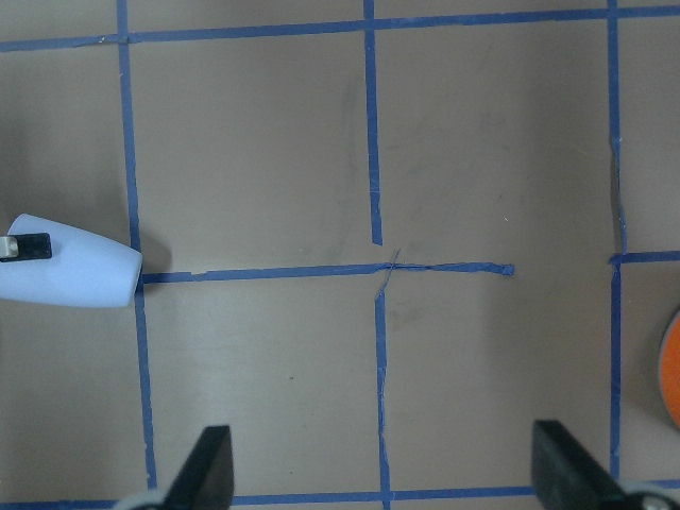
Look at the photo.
**Question:** Could you tell me how far apart point (43, 18) and point (126, 181) really are, in cm? Just the number.
**Answer:** 18.1

**Question:** Tell me how far it is between point (470, 44) and point (81, 201). I need it in cm. Just the number.
**Answer:** 41.8

**Question:** How far into the scene is point (470, 44), counting from the camera, in cm? Just the number.
**Answer:** 48.2

**Question:** Straight-line distance, point (32, 166) to point (157, 160), in cm? Just the number.
**Answer:** 12.9

**Question:** What's the depth to point (126, 181), in cm? Just the number.
**Answer:** 49.6

**Question:** Find the depth of point (43, 18). I need it in cm. Just the number.
**Answer:** 48.8

**Question:** Estimate the camera's range to point (442, 371). I need it in cm. Just the number.
**Answer:** 49.9

**Question:** Range to point (32, 166), in cm? Just the number.
**Answer:** 49.7

